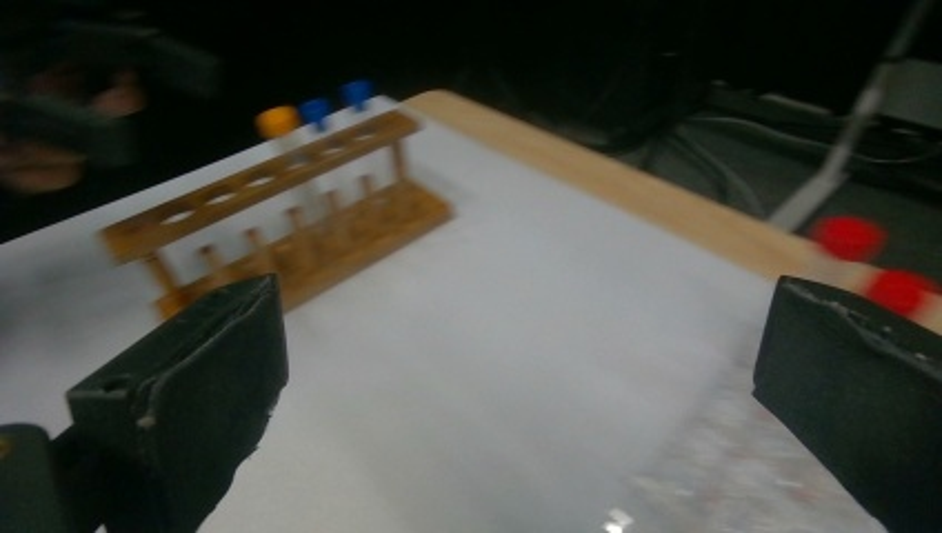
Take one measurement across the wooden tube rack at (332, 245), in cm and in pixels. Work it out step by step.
Physical size ≈ 19.8 cm
Edge pixels: (158, 284), (410, 180)
Size in pixels = sqrt((410 - 158)^2 + (284 - 180)^2) = 273 px
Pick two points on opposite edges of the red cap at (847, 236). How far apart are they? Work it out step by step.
Physical size ≈ 2.0 cm
Edge pixels: (837, 257), (856, 219)
Size in pixels = sqrt((856 - 837)^2 + (257 - 219)^2) = 42 px
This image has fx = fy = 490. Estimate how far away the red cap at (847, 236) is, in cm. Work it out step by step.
Distance from the camera = focal length * physical size / size in pixels = 490 * 2.0 / 42 = 23.3 cm
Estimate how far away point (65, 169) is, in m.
0.288
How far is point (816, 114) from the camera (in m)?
1.802
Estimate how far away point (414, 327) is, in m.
0.349
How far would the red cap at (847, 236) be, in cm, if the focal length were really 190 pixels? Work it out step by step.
Distance from the camera = focal length * physical size / size in pixels = 190 * 2.0 / 42 = 9.0 cm
